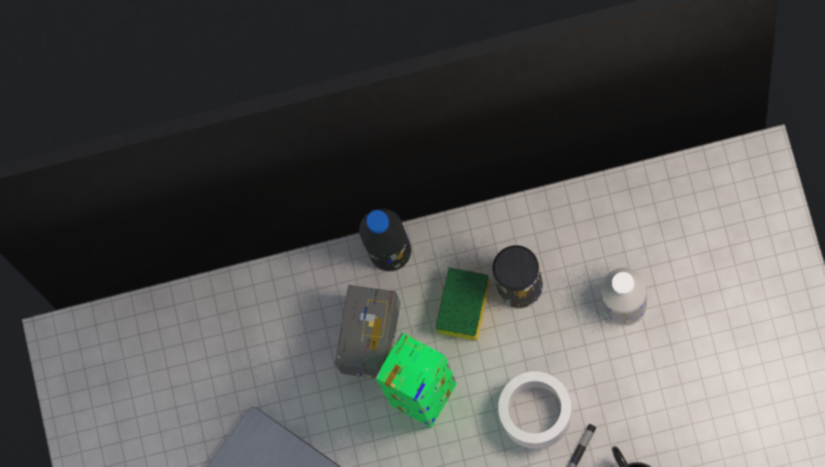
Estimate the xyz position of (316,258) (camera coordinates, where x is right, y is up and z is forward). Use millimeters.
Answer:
(-140, -36, 4132)

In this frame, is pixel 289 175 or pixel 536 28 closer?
pixel 536 28

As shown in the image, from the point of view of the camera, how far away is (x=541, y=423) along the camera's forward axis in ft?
13.259

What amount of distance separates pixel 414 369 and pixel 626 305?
322 millimetres

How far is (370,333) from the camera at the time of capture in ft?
13.189

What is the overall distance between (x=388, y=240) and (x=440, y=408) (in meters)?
0.256

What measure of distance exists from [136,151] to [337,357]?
42.3 cm

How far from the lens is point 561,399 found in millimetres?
3998

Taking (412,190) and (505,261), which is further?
(412,190)

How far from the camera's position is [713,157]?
411.3 centimetres

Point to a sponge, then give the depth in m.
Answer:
(462, 304), 4.054 m

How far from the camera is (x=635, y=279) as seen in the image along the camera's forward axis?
396.2 cm

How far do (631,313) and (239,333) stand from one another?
0.576 meters

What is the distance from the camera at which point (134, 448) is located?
408.9 cm

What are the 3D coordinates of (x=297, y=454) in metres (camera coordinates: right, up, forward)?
(-0.165, -0.317, 4.051)

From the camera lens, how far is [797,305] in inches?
159.38

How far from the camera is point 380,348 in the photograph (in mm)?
4013
